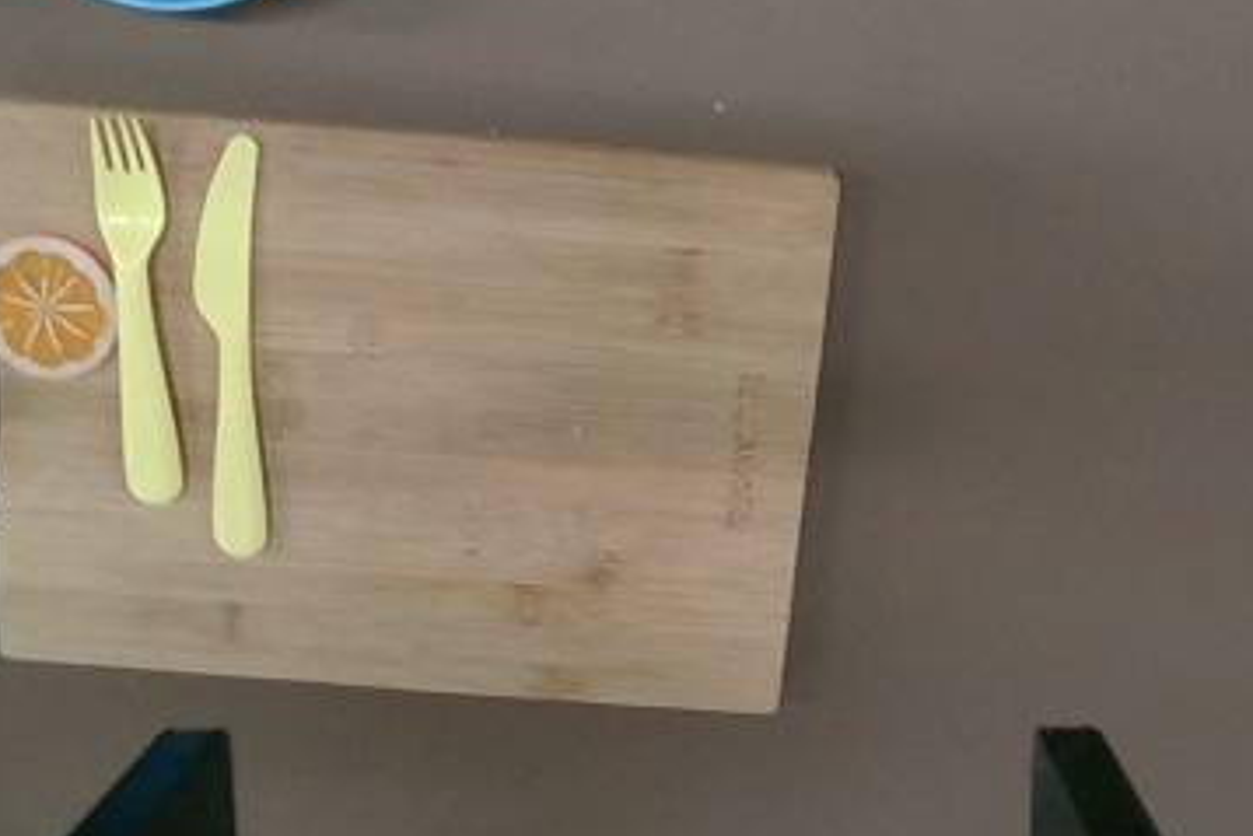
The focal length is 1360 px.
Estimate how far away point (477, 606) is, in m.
0.563
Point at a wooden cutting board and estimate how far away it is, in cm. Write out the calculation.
Position in the image: (544, 351)
Endpoints: (1, 378), (807, 441)
Apparent span = √((807 − 1)² + (441 − 378)²) = 808 px
Real span ≈ 32.1 cm
Depth = focal length × real span ÷ apparent span = 1360 × 32.1 ÷ 808 = 54.0 cm
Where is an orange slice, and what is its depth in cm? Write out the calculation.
Position in the image: (47, 302)
Endpoints: (43, 236), (43, 376)
Apparent span = 376 − 236 = 140 px
Real span ≈ 5.6 cm
Depth = focal length × real span ÷ apparent span = 1360 × 5.6 ÷ 140 = 54.4 cm
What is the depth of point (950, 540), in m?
0.577
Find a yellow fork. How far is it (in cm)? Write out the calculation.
Position in the image: (131, 194)
Endpoints: (123, 118), (155, 501)
Apparent span = √((155 − 123)² + (501 − 118)²) = 384 px
Real span ≈ 15.4 cm
Depth = focal length × real span ÷ apparent span = 1360 × 15.4 ÷ 384 = 54.5 cm
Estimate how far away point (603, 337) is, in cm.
53.6
